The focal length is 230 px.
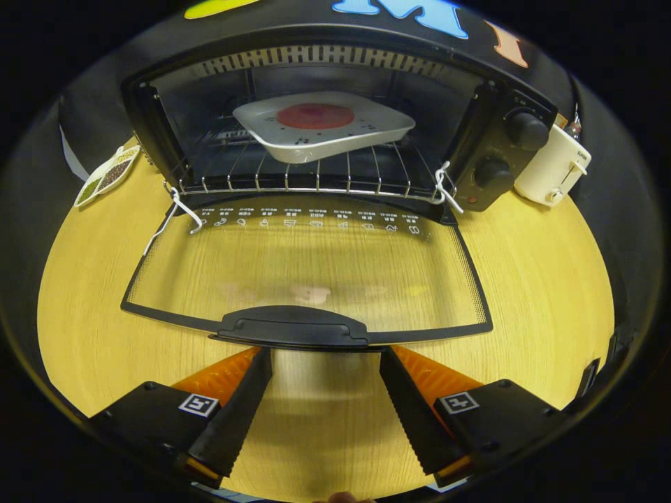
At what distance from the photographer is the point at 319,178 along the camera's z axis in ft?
0.586

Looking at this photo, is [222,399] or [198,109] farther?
[198,109]

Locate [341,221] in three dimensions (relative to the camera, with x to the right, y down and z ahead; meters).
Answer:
(0.006, -0.034, 0.222)

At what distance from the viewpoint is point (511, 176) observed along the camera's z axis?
0.494ft

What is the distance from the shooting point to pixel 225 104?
0.690 feet

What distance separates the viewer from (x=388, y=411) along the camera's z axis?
0.408 feet

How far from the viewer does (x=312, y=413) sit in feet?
0.400

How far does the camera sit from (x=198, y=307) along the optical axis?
6.35 inches

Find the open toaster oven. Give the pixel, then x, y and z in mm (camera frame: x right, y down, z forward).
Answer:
(323,126), at (-10, -128, 175)

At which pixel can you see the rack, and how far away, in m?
(309, 178), 0.178 m

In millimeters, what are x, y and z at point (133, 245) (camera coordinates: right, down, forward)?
(-233, -11, 188)

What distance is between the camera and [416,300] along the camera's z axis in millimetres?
179

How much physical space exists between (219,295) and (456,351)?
0.206 m

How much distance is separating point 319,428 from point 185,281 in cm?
18.0

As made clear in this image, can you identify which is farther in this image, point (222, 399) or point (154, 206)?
point (154, 206)

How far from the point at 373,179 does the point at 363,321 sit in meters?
0.130

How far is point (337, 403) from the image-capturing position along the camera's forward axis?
12.8cm

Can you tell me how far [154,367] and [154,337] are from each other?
0.032m

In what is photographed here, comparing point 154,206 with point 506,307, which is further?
point 154,206
